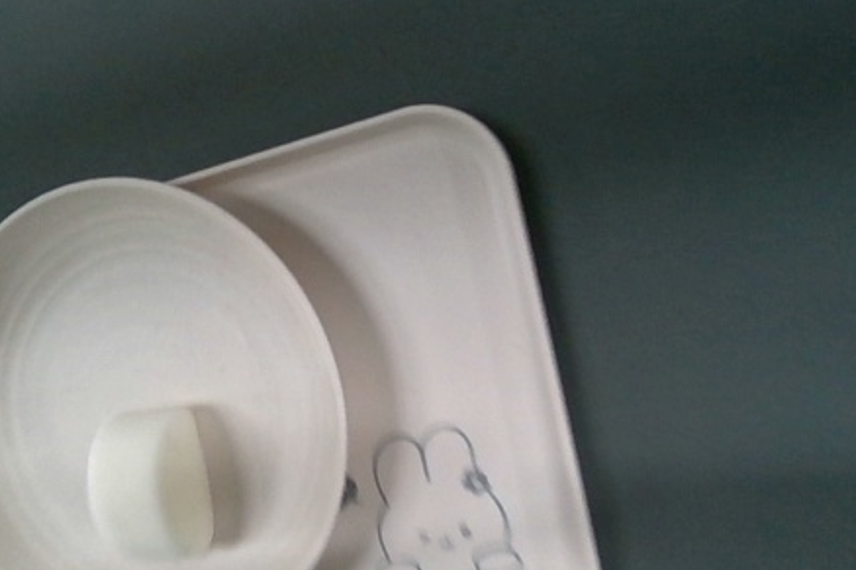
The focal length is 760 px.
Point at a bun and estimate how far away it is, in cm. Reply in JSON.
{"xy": [161, 484], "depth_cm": 30.4}
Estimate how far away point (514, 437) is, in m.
0.29
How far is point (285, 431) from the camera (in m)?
0.32
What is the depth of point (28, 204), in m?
0.32
